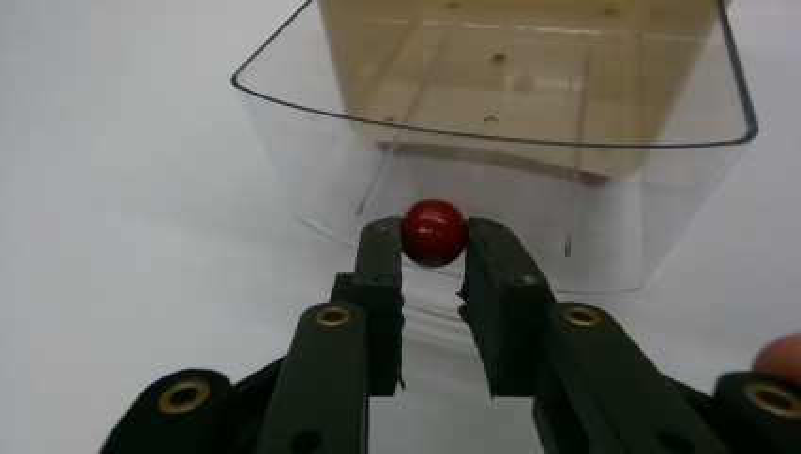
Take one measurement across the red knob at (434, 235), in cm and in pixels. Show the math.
True span ≈ 1.7 cm
Opposite edges: (434, 199), (434, 267)
Span in the image = 267 - 199 = 68 px
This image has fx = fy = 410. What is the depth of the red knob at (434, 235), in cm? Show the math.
Distance = focal length * true span / span in the image = 410 * 1.7 / 68 = 10.2 cm
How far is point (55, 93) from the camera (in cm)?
28.8
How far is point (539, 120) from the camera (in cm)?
20.5
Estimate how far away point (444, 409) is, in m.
0.13
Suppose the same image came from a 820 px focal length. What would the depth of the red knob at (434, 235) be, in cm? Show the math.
Distance = focal length * true span / span in the image = 820 * 1.7 / 68 = 20.5 cm
